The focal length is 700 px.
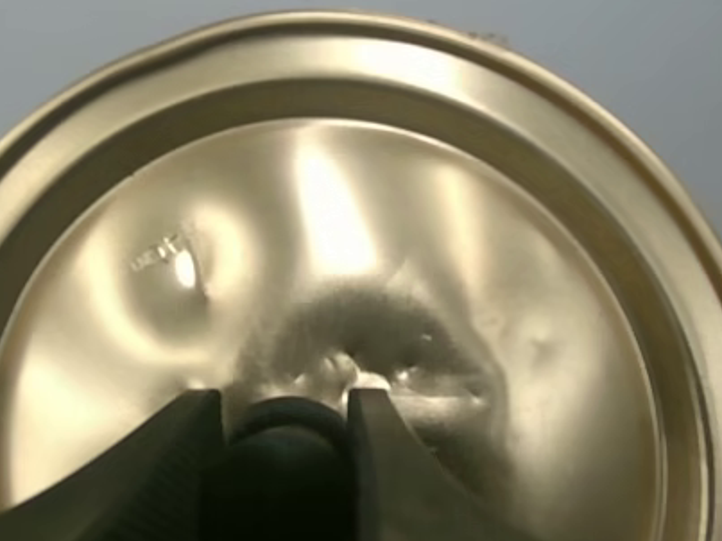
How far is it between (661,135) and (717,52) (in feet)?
0.17

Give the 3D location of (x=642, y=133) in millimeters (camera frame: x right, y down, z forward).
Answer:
(156, -76, 383)

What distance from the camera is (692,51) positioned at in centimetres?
37.4

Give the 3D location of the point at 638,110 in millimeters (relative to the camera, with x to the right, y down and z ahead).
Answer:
(152, -88, 378)

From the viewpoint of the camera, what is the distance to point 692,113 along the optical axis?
1.275 ft

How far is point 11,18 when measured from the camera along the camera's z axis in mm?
278

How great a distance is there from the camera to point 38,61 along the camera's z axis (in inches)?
11.27

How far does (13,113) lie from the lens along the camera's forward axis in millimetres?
291

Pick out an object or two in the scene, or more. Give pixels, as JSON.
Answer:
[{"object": "lid", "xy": [491, 282]}]

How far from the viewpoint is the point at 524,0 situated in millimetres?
336

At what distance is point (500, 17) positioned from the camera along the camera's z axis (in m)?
0.34

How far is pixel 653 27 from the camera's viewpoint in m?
0.36
